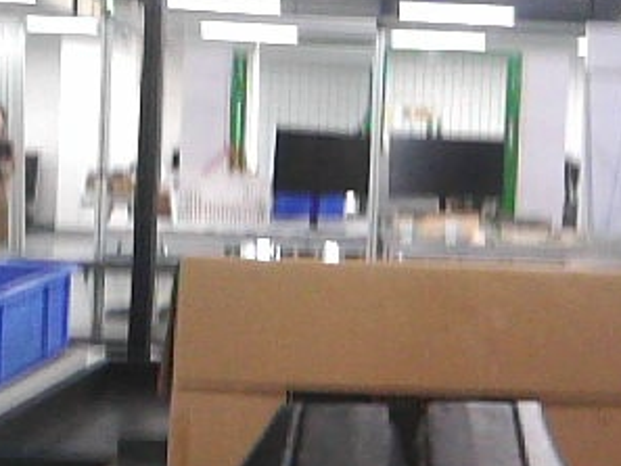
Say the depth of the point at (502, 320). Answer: 0.971 m
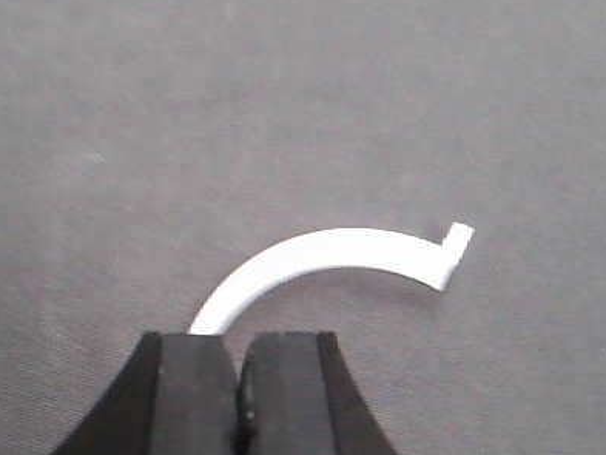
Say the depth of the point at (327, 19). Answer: 0.448 m
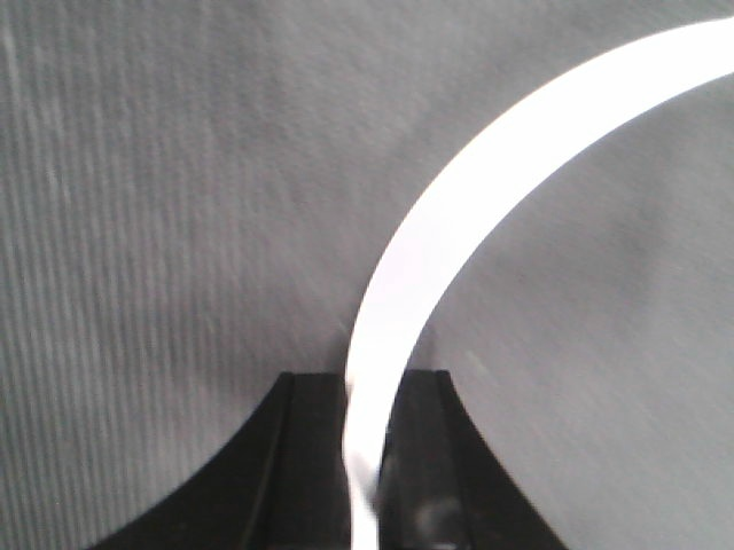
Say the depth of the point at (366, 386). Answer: 0.106 m
